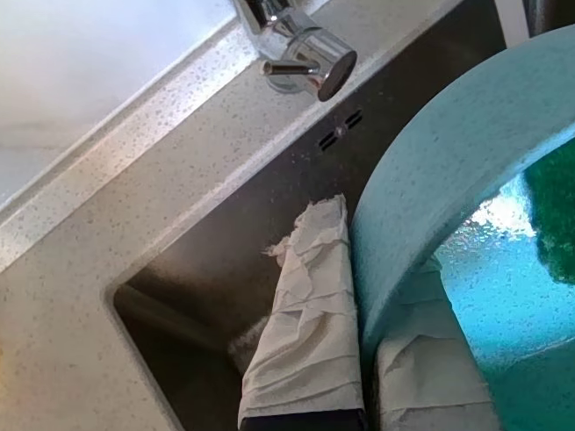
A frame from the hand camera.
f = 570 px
Operator: Work out how far the spot at pixel (x=85, y=113) is from the camera's viewpoint.
Robot: 48.4 centimeters from the camera.
Operator: For this image, determine the depth of the spot at pixel (x=210, y=341).
Robot: Looks like 60.0 centimeters.
Operator: Compute the norm of the vector from the spot at pixel (x=85, y=113) to the spot at pixel (x=127, y=19).
Robot: They're about 8.7 centimeters apart.
Operator: Tell me how far it is between the spot at pixel (x=210, y=341) and the spot at pixel (x=99, y=47).
Robot: That's roughly 30.9 centimeters.
Operator: Which is closest to the camera between the spot at pixel (x=99, y=47) and the spot at pixel (x=168, y=123)?
Robot: the spot at pixel (x=99, y=47)
Operator: Tell me how far into the scene the spot at pixel (x=248, y=112) sits, measured from the camera.
Robot: The spot at pixel (x=248, y=112) sits about 51.5 centimeters away.
Operator: From where this photo was taken, how far away is the spot at pixel (x=127, y=19)?
Robot: Maybe 45.3 centimeters.
